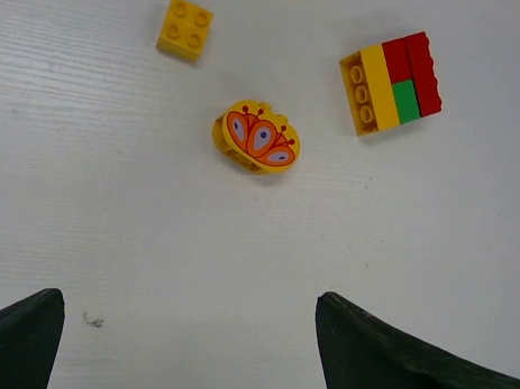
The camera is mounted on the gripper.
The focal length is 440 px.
Moving the green brick near x=404, y=94 toward the small yellow brick near x=185, y=29: up or down, as seen in the picture?
Answer: up
To reach the green brick near x=404, y=94, which way would the small yellow brick near x=185, y=29 need to slide across the image, right or left?
Answer: right
Would the long yellow plastic brick near x=372, y=55 be described as being to the right of the gripper? (Y/N)
Answer: Y
Does the gripper overshoot the small yellow brick near x=185, y=29 with its fingertips when it advances 10 cm in its pointing direction? (Y/N)
Answer: N
